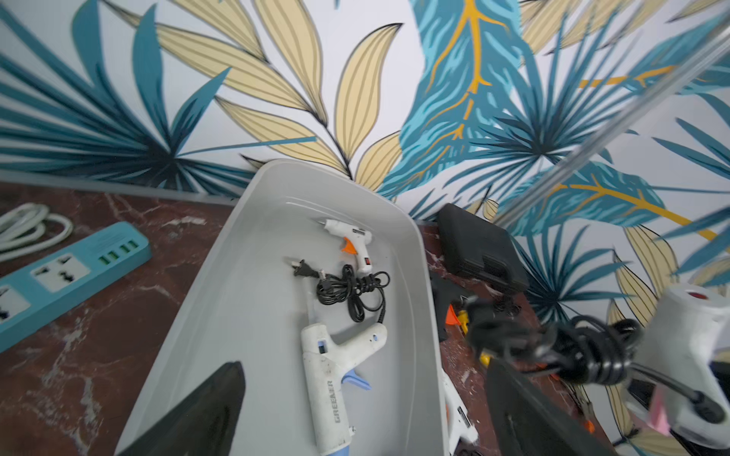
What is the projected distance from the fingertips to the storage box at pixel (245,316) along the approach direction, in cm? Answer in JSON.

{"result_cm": 20.7}

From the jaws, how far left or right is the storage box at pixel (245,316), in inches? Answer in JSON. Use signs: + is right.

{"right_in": -6.6}

